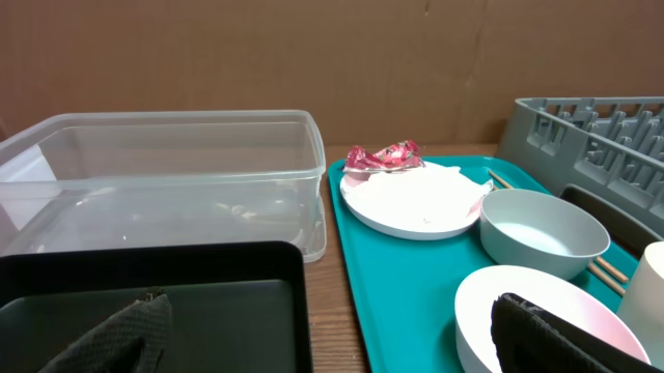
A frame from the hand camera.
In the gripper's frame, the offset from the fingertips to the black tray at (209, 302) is 110 millimeters left, 152 millimeters down and 153 millimeters forward.
